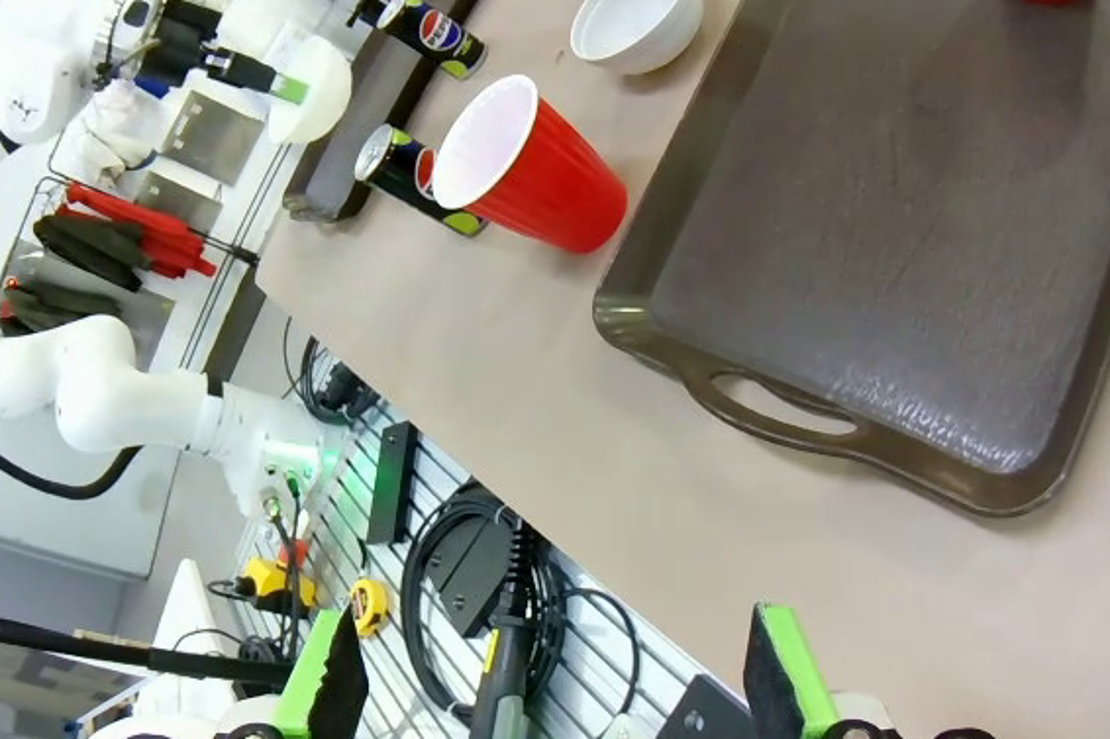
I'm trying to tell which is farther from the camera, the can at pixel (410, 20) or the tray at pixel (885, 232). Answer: can
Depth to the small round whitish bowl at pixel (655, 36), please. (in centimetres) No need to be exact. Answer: 44
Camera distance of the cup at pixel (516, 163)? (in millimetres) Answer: 396
